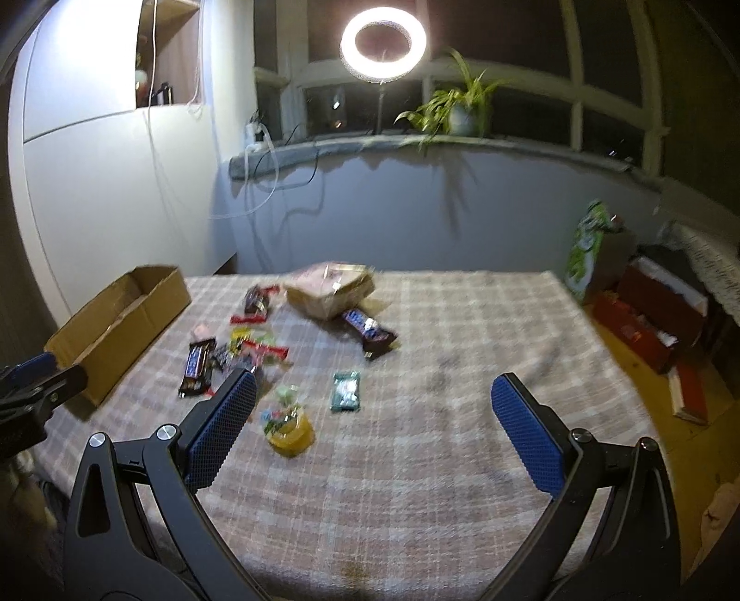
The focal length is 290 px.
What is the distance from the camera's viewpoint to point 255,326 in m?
0.348

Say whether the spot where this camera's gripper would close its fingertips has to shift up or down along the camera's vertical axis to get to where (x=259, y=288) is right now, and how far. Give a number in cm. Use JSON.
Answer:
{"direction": "up", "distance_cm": 4.1}

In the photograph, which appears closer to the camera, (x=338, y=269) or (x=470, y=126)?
(x=338, y=269)

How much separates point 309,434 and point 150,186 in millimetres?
649

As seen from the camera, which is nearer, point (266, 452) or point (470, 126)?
point (266, 452)

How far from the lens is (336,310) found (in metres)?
0.325

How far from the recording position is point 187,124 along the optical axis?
22.00 inches

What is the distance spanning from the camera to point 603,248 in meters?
0.609

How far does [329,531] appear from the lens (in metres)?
0.142

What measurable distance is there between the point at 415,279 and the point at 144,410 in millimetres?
404

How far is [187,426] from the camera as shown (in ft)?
0.214

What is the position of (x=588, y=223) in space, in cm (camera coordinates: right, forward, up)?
(64.3, 64.3, 20.2)

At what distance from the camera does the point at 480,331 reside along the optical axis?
0.314 metres

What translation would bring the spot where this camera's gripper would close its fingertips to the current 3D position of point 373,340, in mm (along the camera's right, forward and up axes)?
(1, 167, -15)

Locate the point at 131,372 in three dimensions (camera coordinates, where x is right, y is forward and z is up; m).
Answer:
(-0.313, 0.264, -0.106)

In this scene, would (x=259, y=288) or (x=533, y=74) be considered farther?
(x=533, y=74)

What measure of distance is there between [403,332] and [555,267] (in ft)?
2.478

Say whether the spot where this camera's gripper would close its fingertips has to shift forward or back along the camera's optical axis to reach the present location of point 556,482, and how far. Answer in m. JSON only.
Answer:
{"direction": "back", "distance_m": 0.077}

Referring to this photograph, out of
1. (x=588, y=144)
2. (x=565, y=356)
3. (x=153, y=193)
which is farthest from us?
(x=588, y=144)

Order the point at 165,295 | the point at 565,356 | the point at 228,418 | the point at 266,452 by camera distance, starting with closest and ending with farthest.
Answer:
the point at 228,418, the point at 266,452, the point at 565,356, the point at 165,295

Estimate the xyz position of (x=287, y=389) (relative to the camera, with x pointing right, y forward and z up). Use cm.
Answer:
(-8.0, 25.4, -9.3)

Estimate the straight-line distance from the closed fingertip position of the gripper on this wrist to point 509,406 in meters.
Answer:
0.064

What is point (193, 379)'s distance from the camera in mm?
251

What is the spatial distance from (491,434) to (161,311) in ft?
1.433

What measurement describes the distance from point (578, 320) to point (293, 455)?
37.0 centimetres

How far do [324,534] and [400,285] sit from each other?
0.331 m

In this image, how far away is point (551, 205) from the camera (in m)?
0.704
